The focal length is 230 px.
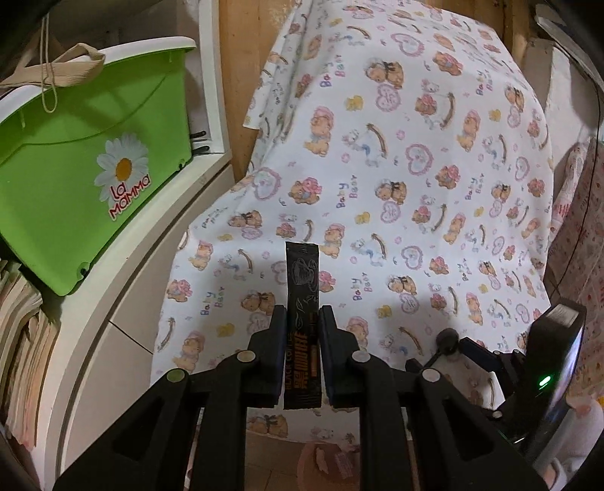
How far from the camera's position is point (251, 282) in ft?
0.860

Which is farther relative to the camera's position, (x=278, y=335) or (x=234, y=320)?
(x=234, y=320)

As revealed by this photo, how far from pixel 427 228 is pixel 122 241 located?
0.432m

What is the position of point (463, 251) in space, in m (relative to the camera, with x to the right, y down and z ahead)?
(0.237, -0.001, 0.279)

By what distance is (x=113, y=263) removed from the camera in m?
0.249

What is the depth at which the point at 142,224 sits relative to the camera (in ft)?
0.997

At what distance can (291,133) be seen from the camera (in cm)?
19.2

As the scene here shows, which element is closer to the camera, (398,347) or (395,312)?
(398,347)

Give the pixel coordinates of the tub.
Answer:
[87, 166]

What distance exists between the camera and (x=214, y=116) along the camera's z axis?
0.401 meters

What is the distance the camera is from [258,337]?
0.093m

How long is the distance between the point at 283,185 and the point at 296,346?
0.161 metres

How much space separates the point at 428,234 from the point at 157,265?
1.330 feet

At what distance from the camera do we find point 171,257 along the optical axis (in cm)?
35.9

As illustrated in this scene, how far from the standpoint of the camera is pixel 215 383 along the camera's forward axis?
63 millimetres

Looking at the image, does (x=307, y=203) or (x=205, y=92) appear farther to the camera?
(x=205, y=92)

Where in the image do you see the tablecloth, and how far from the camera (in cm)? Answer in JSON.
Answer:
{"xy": [434, 181], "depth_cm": 22.4}

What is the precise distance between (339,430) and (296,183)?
0.235 metres

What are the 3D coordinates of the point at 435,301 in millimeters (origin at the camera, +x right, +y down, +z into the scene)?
(164, 60, 243)
